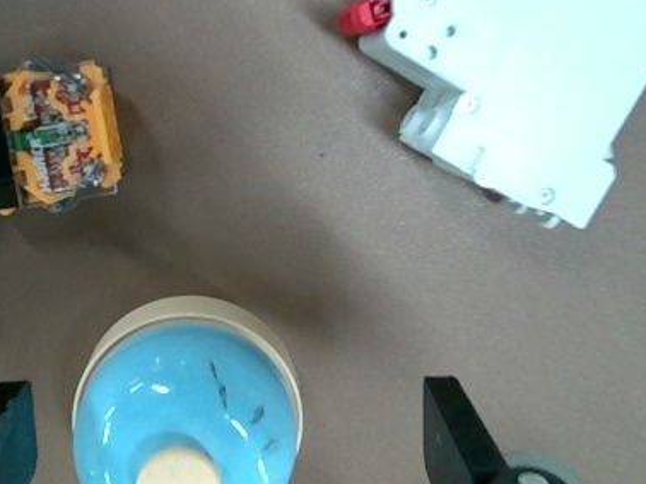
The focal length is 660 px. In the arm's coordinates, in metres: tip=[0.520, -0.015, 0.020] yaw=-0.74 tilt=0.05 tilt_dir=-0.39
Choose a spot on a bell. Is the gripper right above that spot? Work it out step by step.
Bell: pixel (187, 438)
Spot straight below the gripper: (228, 390)
Gap right in the picture ≈ -0.010 m
Gap up in the picture ≈ -0.007 m
Picture right, in the arm's axes = (cos(yaw), sin(yaw)) = (cos(-0.74), sin(-0.74)) = (0.738, -0.674)
Picture up, in the arm's axes = (-sin(yaw), cos(yaw)) = (0.674, 0.738)
Move = gap right × picture right + gap up × picture up = -0.010 × (0.738, -0.674) + (-0.007) × (0.674, 0.738) = (-0.012, 0.002) m
Target = tip + move = (0.520, -0.015) + (-0.012, 0.002) = (0.508, -0.013) m
Length of the move = √((-0.012)² + 0.002²) = 0.012 m
Lined up (within 0.02 m)? 0.012 < 0.02, so yes
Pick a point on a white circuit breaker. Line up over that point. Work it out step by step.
White circuit breaker: pixel (554, 40)
Spot straight below the gripper: (228, 390)
Gap right in the picture ≈ 0.077 m
Gap up in the picture ≈ 0.085 m
Picture right, in the arm's axes = (cos(yaw), sin(yaw)) = (cos(-0.74), sin(-0.74)) = (0.738, -0.674)
Picture up, in the arm's axes = (-sin(yaw), cos(yaw)) = (0.674, 0.738)
Move = gap right × picture right + gap up × picture up = 0.077 × (0.738, -0.674) + 0.085 × (0.674, 0.738) = (0.114, 0.011) m
Target = tip + move = (0.520, -0.015) + (0.114, 0.011) = (0.634, -0.004) m
Length of the move = √(0.114² + 0.011²) = 0.115 m
Lined up to begin with (within 0.02 m)? 0.115 ≥ 0.02, so no
